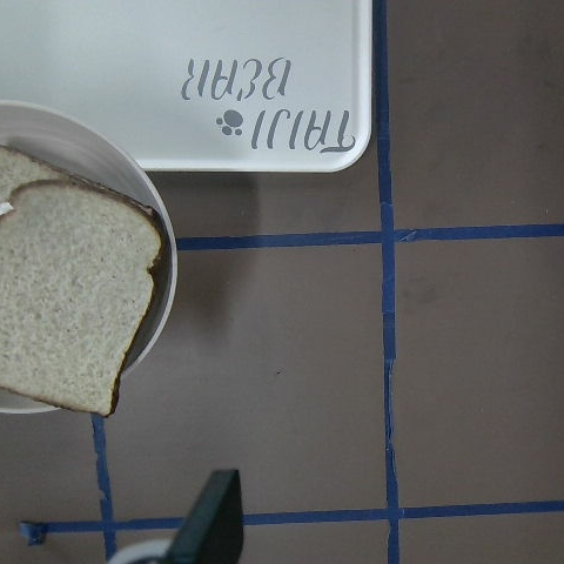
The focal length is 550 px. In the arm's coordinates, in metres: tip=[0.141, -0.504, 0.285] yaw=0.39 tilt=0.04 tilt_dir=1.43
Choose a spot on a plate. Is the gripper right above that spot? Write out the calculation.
Plate: pixel (46, 134)
Going straight down, the gripper lands at: (371, 327)
Error right in the image ≈ -0.203 m
Error up in the image ≈ 0.141 m
Image right, in the arm's axes = (cos(yaw), sin(yaw)) = (cos(0.39), sin(0.39)) = (0.925, 0.380)
Image up, in the arm's axes = (-sin(yaw), cos(yaw)) = (-0.380, 0.925)
Move = error right * image right + error up * image up = -0.203 * (0.925, 0.380) + 0.141 * (-0.380, 0.925) = (-0.241, 0.053) m
New position = tip + move = (0.141, -0.504) + (-0.241, 0.053) = (-0.100, -0.451) m
Length of the move = sqrt((-0.241)^2 + 0.053^2) = 0.247 m
Lined up (within 0.02 m)? 0.247 >= 0.02, so no
